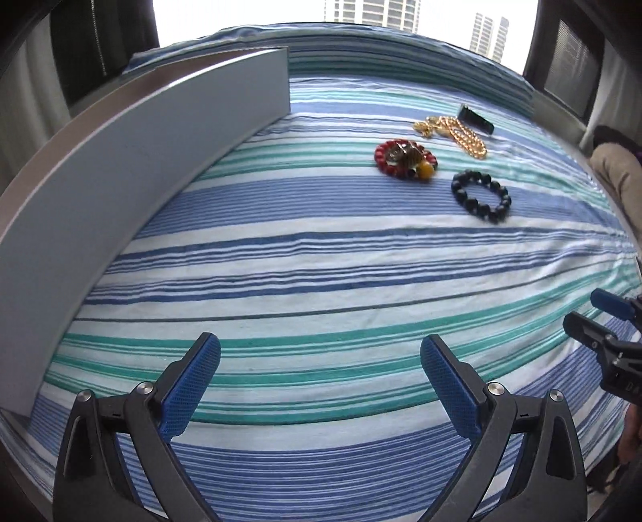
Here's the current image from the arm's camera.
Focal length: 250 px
Question: How far is the small black clip located at 476,119 from me, looking through this camera?
Answer: Approximately 283 mm

Question: Depth estimate for the white box located at 133,153, please.
Answer: Approximately 135 mm

Question: What's nearer the camera in this picture, the spot at 141,202 or the yellow bead located at 426,171?
Answer: The spot at 141,202

Question: What distance is the spot at 305,170 from the camera at?
Answer: Approximately 215 mm

Question: Taking 82 mm as the threshold, is the spot at 266,398 beyond it from the camera? Reply YES or NO.
Answer: YES

Question: Estimate how far from the lens the spot at 200,202 is.
Answer: Approximately 192 mm

Question: How far back from the lens is the spot at 374,411?
Answer: Approximately 109 mm

Question: camera to the spot at 465,286 distance pls
Answer: Approximately 149 mm

